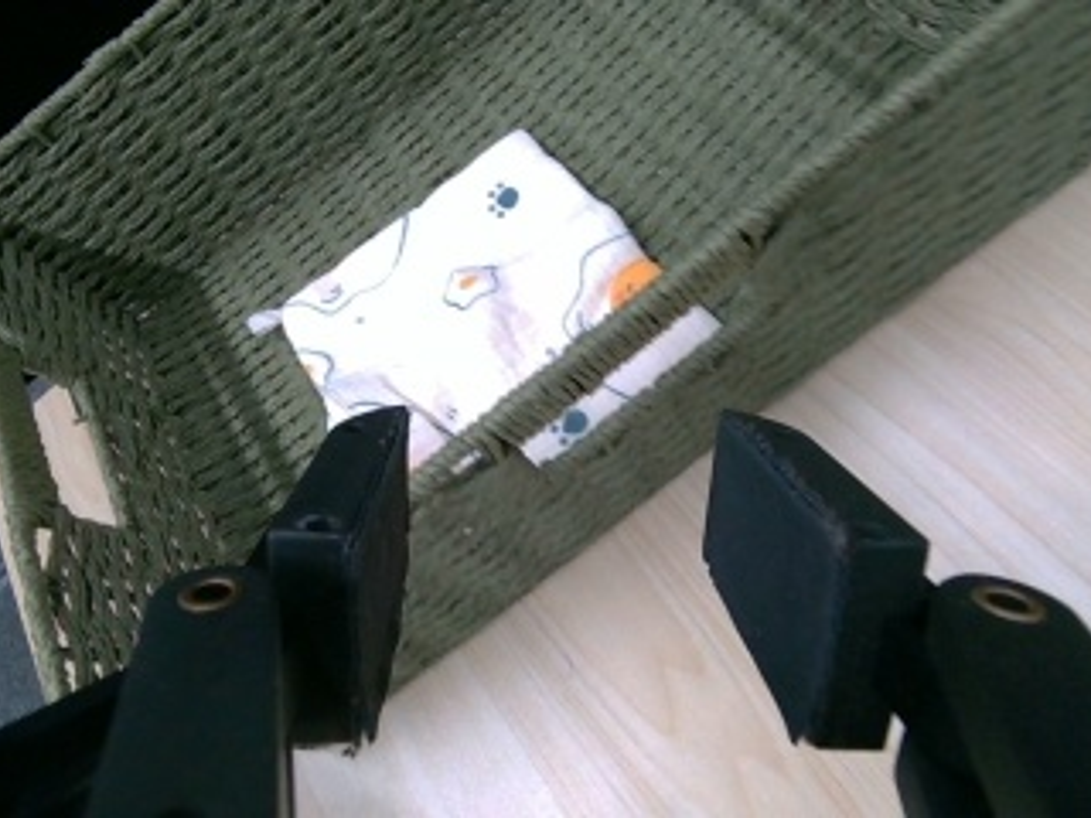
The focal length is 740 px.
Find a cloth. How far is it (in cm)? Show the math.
Pixel: (496, 274)
Opposite edges: (324, 399), (589, 195)
Size in pixels = √((589 − 324)² + (399 − 195)²) = 334 px
True size ≈ 14.6 cm
Distance from the camera = focal length × true size / size in pixels = 740 × 14.6 / 334 = 32.3 cm
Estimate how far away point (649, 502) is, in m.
0.288
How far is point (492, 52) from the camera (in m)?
0.394
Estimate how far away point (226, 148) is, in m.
0.371
